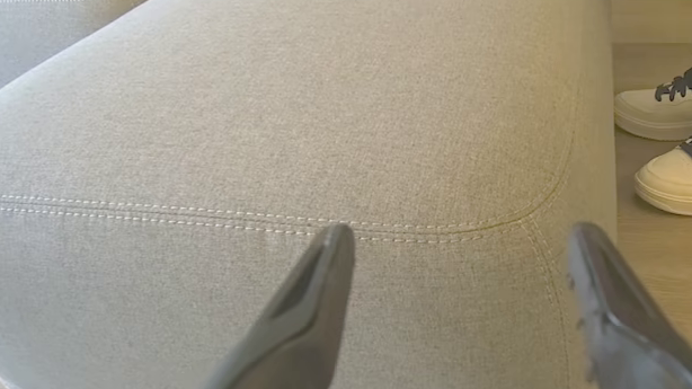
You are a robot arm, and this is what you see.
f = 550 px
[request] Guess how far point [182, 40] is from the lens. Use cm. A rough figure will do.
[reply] 53 centimeters
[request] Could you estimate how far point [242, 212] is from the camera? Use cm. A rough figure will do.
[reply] 37 centimeters
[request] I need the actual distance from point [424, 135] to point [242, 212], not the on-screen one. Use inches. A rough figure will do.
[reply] 5 inches
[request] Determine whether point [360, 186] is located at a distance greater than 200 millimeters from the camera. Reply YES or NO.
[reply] YES
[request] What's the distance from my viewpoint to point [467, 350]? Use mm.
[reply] 338 millimeters
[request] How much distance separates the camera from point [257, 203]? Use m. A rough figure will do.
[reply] 0.37 meters
